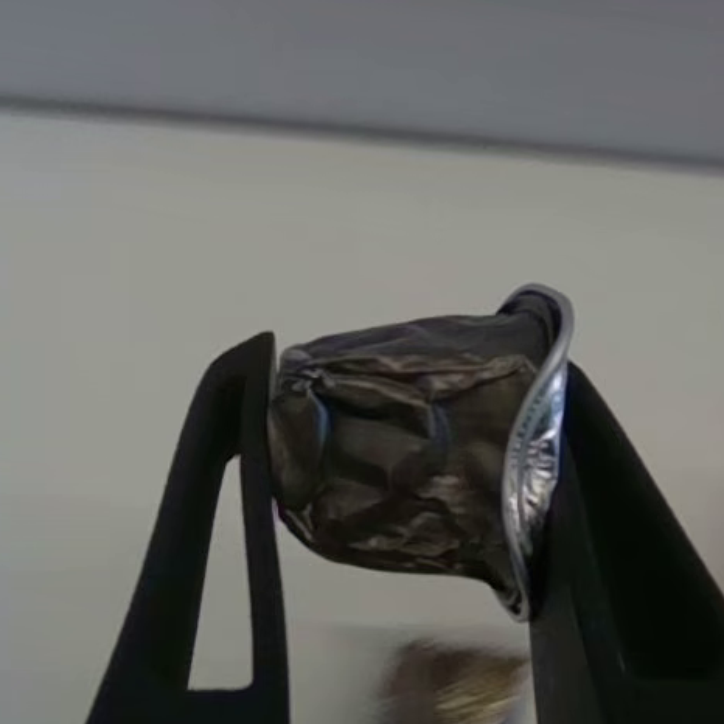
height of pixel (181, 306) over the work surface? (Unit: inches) 0.0 in.
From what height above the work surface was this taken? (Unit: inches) 12.3 in.
